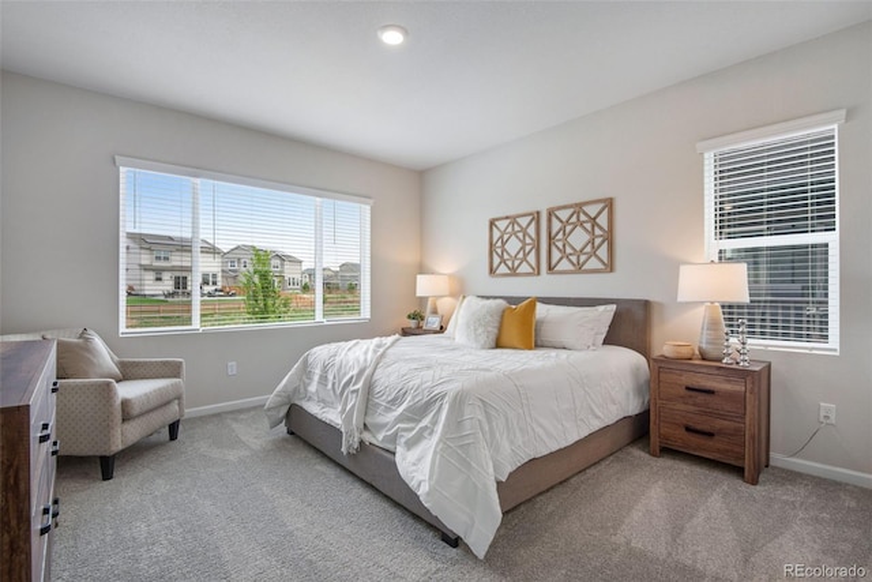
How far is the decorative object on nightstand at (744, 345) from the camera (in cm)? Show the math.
Endpoints: (743, 318), (743, 366)
Physical size ≈ 30.0 cm
Size in the image = 366 - 318 = 48 px
Focal length ≈ 420 px
Depth = focal length * physical size / size in the image = 420 * 30.0 / 48 = 262.5 cm
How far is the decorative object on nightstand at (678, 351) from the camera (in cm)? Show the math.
Endpoints: (662, 349), (695, 351)
Physical size ≈ 21.2 cm
Size in the image = sqrt((695 - 662)^2 + (351 - 349)^2) = 33 px
Depth = focal length * physical size / size in the image = 420 * 21.2 / 33 = 269.8 cm
